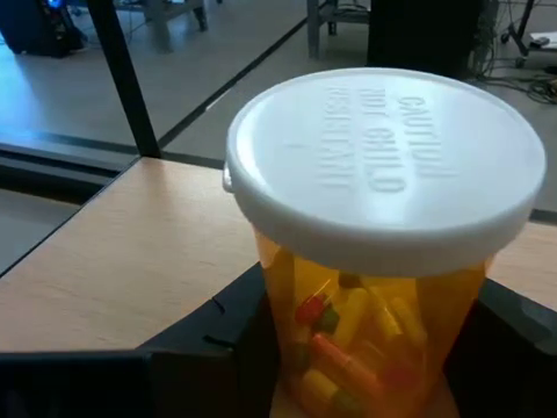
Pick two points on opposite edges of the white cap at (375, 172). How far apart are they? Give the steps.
Real span ~ 3.7 cm
Edge pixels: (230, 172), (543, 172)
Span in the image = 543 - 230 = 313 px
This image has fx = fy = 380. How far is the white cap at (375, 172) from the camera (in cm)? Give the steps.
Distance = focal length * real span / span in the image = 380 * 3.7 / 313 = 4.5 cm
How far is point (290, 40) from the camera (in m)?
3.028
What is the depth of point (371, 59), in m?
2.322
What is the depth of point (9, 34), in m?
2.684
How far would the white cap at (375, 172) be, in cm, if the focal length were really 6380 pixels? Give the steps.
Distance = focal length * real span / span in the image = 6380 * 3.7 / 313 = 75.4 cm
